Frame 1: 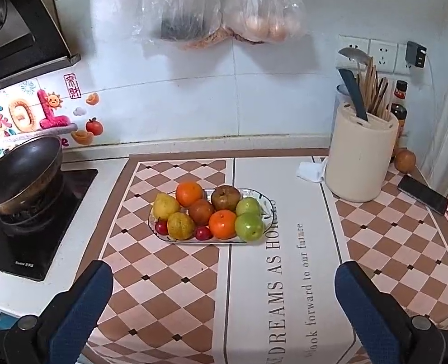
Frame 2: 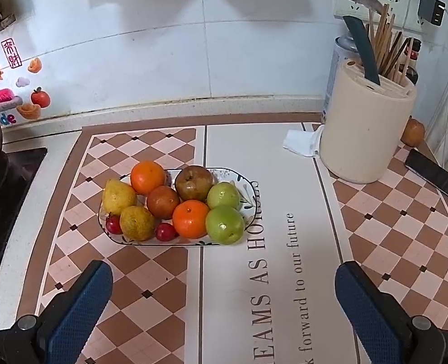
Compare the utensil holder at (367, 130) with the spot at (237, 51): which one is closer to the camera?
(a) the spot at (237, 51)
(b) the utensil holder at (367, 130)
b
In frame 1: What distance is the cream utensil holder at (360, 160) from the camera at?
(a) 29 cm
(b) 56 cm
b
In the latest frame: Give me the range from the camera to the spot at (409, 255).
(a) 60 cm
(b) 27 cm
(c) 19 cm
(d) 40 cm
d
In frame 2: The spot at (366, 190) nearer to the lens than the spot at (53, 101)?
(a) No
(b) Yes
b
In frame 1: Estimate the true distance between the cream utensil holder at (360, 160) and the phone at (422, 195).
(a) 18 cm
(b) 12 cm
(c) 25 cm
c
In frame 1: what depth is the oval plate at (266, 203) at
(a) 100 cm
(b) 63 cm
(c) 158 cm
b
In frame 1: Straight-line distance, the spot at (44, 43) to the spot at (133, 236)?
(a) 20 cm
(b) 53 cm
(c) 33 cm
b
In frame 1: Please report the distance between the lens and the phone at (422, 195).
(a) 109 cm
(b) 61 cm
b
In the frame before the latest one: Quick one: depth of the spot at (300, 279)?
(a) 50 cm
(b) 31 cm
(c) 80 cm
a
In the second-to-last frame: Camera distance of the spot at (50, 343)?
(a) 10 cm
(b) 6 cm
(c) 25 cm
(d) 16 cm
b
